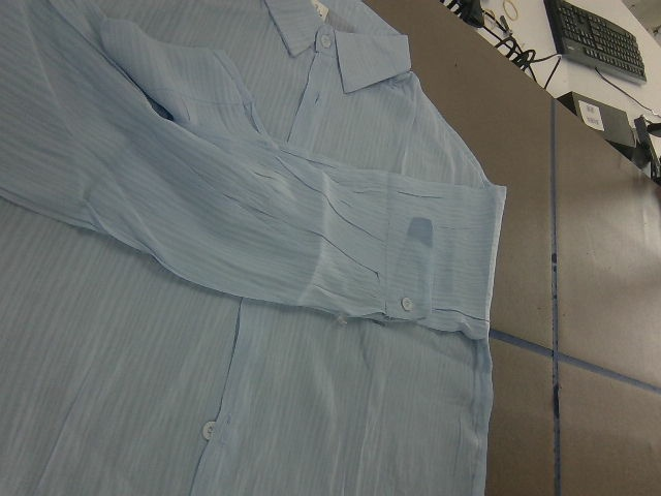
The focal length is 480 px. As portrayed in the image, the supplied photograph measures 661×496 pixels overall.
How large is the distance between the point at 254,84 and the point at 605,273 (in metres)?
0.60

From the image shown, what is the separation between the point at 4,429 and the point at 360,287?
0.28 meters

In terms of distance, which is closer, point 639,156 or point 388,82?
point 388,82

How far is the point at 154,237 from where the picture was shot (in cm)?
33.5

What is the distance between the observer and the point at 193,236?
35.1 centimetres

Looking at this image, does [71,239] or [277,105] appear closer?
[71,239]

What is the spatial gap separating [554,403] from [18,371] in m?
0.56

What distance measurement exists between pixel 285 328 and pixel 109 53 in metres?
0.24

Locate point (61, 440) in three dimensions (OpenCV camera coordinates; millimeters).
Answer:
(-159, 112, 282)

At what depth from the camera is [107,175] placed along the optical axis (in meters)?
0.32

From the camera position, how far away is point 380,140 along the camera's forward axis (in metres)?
0.50

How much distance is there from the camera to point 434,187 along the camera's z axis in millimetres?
529

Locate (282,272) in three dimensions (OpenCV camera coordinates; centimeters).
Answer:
(-3.9, 1.7, 38.6)

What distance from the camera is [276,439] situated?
1.187ft

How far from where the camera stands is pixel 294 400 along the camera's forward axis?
377mm

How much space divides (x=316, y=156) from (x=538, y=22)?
81.9 cm

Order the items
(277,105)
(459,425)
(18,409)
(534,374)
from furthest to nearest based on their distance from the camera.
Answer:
(534,374) → (459,425) → (277,105) → (18,409)

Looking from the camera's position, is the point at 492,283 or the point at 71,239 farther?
the point at 492,283

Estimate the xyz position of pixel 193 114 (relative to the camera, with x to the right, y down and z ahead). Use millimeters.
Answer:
(-105, -104, 367)

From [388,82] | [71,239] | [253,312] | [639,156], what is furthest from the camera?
[639,156]

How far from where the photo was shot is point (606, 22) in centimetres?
119.7

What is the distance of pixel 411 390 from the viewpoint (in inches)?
17.73

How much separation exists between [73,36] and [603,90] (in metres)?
1.16
